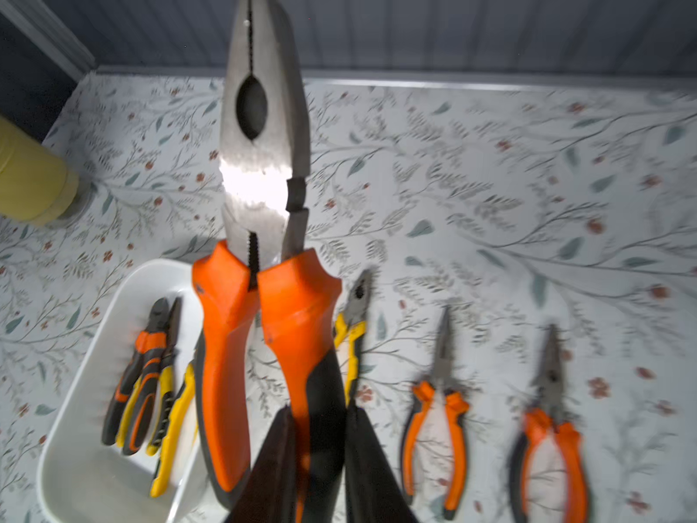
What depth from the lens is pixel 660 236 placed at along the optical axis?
0.321 metres

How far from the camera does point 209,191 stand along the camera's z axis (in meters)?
0.419

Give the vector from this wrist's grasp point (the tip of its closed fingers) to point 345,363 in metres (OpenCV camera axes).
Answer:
(0.003, 0.052, 0.222)

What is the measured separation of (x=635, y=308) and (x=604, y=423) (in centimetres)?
10.5

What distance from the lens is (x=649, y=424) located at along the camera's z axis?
0.898 ft

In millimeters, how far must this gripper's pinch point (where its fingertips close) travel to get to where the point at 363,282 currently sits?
240

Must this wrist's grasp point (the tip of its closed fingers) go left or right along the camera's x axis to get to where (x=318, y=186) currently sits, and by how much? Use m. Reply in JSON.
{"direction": "left", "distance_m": 0.035}

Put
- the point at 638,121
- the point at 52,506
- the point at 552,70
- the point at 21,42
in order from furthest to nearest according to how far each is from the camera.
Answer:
the point at 21,42 > the point at 552,70 > the point at 638,121 > the point at 52,506

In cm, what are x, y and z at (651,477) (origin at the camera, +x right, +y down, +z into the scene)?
(24.3, 16.2, 26.3)

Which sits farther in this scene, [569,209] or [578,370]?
[569,209]

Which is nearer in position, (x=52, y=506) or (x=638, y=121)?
(x=52, y=506)

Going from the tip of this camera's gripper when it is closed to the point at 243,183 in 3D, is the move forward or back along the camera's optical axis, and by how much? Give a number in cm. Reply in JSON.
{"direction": "back", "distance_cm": 2.1}

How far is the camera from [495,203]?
35.5 cm

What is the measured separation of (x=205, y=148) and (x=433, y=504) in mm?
510

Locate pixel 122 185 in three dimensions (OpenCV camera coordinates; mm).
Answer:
(-373, -118, 449)

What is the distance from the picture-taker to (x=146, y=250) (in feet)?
1.320

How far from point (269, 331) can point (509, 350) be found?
298mm

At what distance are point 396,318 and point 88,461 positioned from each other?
1.221 ft

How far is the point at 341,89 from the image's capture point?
444mm

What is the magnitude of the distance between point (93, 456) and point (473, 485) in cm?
39.9

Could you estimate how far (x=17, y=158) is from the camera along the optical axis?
0.334 metres

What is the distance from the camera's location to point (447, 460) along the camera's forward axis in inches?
11.09

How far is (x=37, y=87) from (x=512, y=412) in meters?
0.906

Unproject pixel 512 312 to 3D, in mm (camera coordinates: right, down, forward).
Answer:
(165, 48, 316)

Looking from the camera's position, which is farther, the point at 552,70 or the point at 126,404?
the point at 552,70

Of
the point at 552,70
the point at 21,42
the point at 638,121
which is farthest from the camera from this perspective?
the point at 21,42

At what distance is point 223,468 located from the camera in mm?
96
